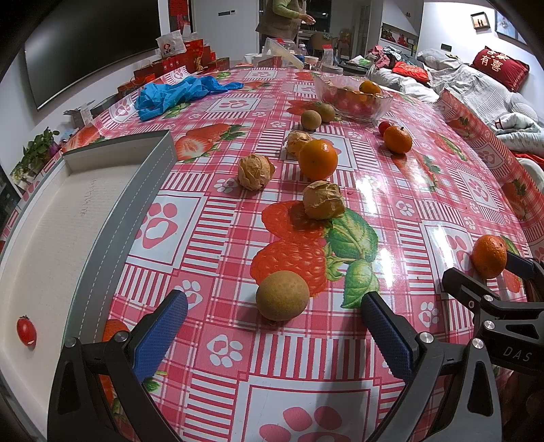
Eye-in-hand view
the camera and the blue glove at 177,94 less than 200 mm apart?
Nope.
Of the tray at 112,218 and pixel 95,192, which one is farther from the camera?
Pixel 95,192.
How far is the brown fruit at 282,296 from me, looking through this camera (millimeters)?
96 mm.
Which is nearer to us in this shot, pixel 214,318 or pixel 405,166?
Pixel 214,318.
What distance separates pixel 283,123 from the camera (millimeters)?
242 mm.
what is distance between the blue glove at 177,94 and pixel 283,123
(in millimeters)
217 mm.
